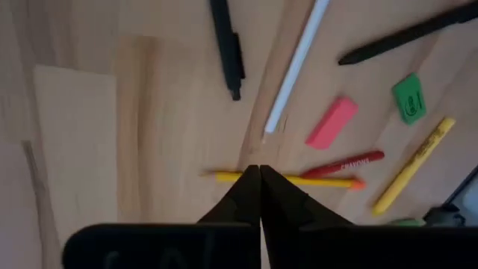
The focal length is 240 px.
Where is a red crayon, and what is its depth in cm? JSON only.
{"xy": [343, 162], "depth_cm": 24.0}
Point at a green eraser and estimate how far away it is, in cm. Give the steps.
Pixel: (407, 99)
Edges: (396, 104), (422, 94)
Size in the image = sqrt((422 - 396)^2 + (104 - 94)^2) = 28 px
Real size ≈ 2.4 cm
Depth = focal length * real size / size in the image = 240 * 2.4 / 28 = 20.6 cm
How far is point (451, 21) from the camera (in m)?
0.182
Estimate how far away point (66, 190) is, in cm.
17.1
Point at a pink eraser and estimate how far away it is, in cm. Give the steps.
Pixel: (333, 122)
Edges: (312, 147), (350, 99)
Size in the image = sqrt((350 - 312)^2 + (147 - 99)^2) = 61 px
Real size ≈ 5.0 cm
Depth = focal length * real size / size in the image = 240 * 5.0 / 61 = 19.7 cm
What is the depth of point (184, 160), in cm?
18.6
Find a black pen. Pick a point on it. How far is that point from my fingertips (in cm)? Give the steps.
Where the fingertips would meet: pixel (263, 179), depth ≈ 11.0 cm
Black pen: pixel (227, 45), depth ≈ 14.6 cm
Ahead = object depth - fingertip depth = 14.6 - 11.0 = 3.6 cm
Right of the fingertips ≈ -1.8 cm
Down from the fingertips ≈ -7.4 cm
Straight-line distance = sqrt(ahead^2 + right^2 + down^2) = sqrt(3.6^2 + (-1.8)^2 + (-7.4)^2) = 8.4 cm
